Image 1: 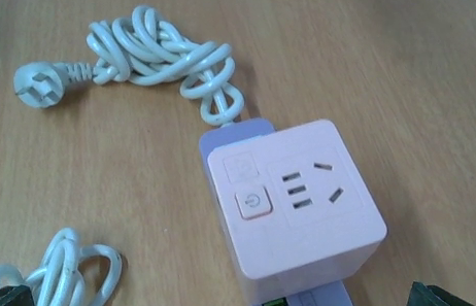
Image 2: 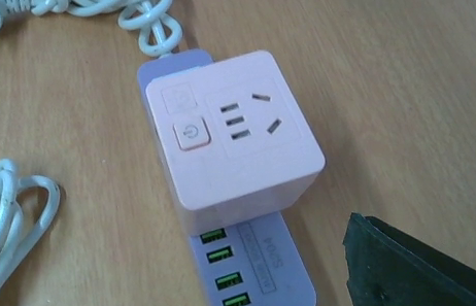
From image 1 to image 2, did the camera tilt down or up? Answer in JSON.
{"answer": "down"}
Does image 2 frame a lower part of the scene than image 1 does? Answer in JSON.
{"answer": "yes"}
